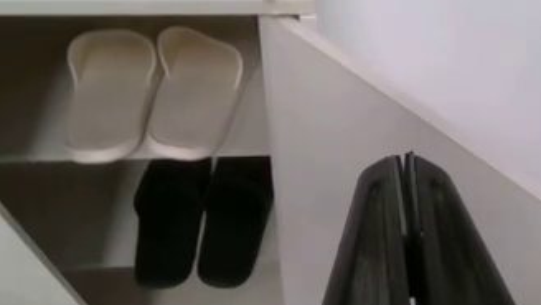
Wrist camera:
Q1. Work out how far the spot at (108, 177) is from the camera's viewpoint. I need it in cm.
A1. The depth is 87.1 centimeters.

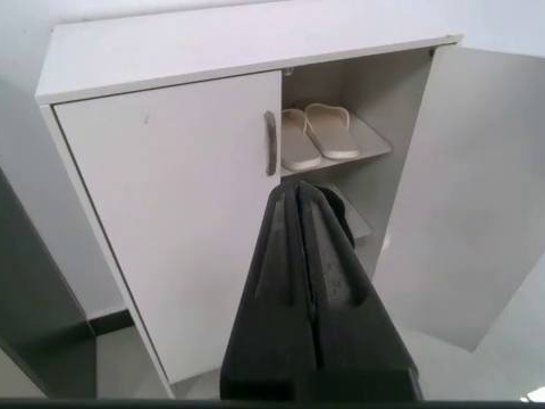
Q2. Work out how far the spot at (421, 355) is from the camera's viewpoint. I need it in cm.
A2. The depth is 96.4 centimeters.

